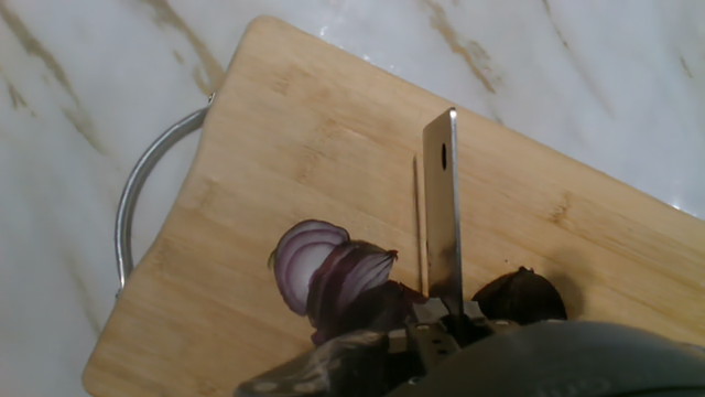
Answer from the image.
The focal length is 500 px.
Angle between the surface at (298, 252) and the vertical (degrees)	60
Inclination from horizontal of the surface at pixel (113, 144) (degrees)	0
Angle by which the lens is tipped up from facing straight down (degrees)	2
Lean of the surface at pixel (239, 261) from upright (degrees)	89
